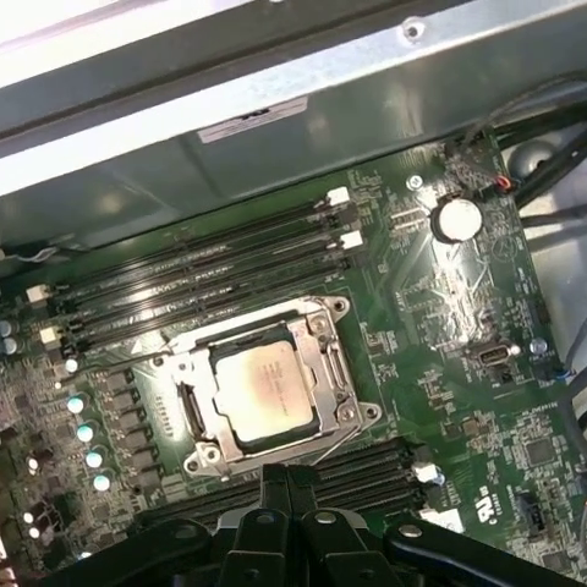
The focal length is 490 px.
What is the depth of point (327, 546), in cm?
10.1
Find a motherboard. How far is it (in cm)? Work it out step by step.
Pixel: (345, 323)
Endpoints: (11, 503), (555, 349)
Size in the image = √((555 - 11)² + (503 - 349)²) = 565 px
True size ≈ 28.9 cm
Depth = focal length · true size / size in the image = 490 · 28.9 / 565 = 25.1 cm
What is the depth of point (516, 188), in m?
0.24
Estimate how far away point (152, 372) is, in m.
0.24
